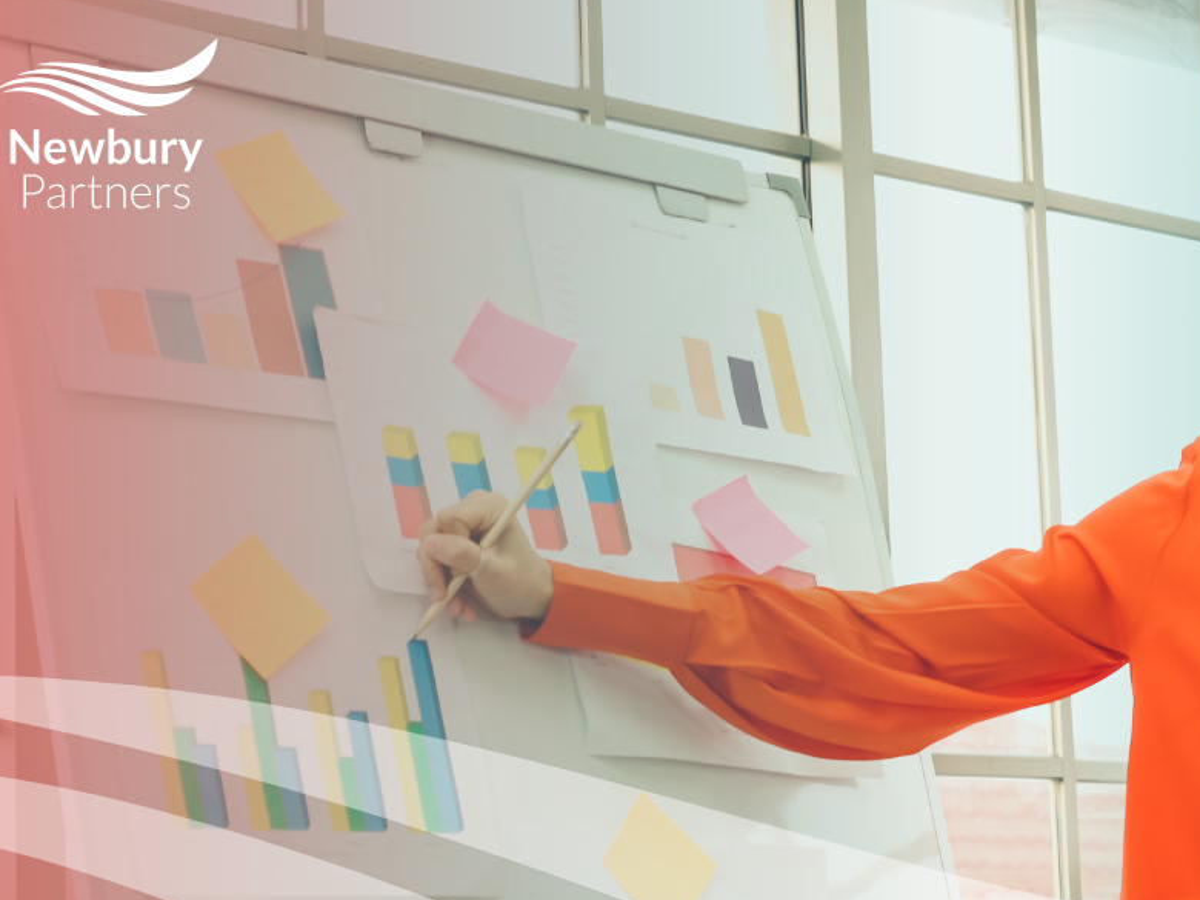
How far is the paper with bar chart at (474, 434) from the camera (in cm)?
271.7
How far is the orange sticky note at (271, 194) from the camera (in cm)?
269.4
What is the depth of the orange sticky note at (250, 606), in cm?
258.0
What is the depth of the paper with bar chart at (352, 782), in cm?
257.5
